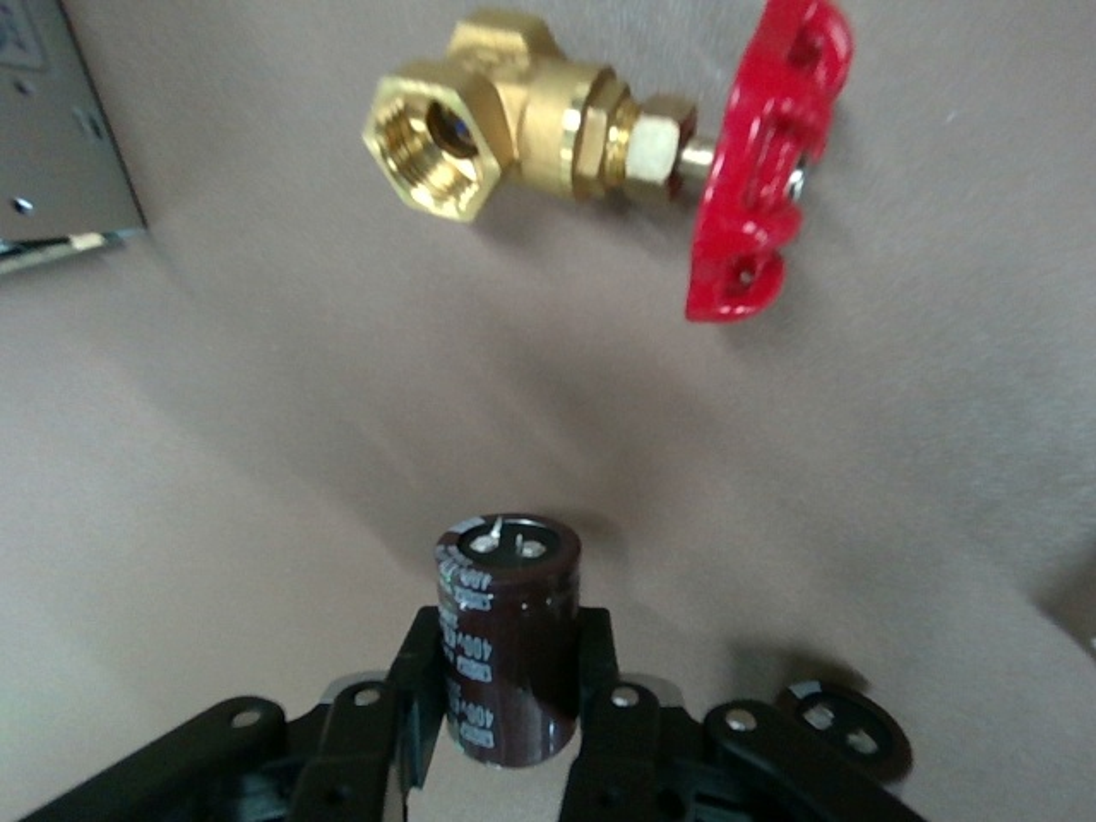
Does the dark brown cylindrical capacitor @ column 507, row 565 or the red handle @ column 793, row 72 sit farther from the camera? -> Looks like the dark brown cylindrical capacitor.
